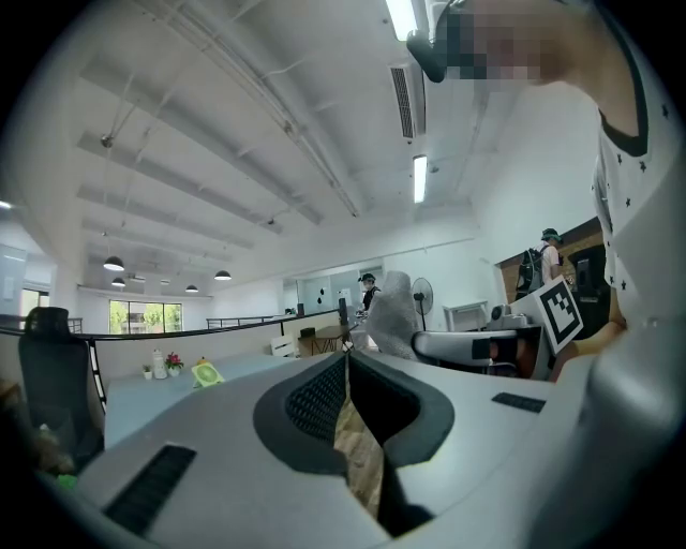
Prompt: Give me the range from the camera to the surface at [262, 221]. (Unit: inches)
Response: ~159.4 in.

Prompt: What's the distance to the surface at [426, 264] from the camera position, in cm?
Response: ~347.8 cm.

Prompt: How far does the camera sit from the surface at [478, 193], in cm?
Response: ~271.3 cm.

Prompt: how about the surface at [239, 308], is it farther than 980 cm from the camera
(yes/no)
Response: No.

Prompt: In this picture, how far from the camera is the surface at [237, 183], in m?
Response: ~2.712 m.

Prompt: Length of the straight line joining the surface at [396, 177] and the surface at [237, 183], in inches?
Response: ~128.9 in.

